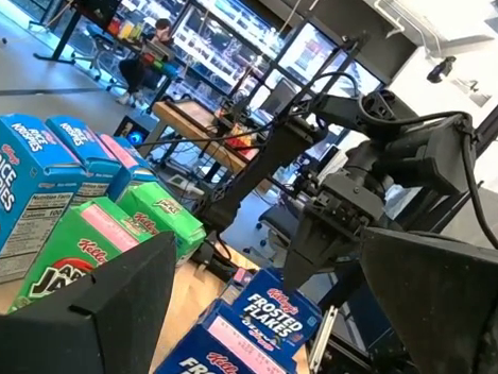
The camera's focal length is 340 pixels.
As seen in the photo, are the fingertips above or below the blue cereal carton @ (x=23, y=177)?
below
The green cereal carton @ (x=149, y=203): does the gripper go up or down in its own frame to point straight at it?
down
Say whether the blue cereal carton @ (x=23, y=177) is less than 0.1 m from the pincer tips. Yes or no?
no
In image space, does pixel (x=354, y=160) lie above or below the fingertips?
above
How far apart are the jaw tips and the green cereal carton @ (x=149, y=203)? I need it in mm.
201 mm
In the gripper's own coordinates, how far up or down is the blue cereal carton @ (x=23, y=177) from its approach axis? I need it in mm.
down: 23 mm
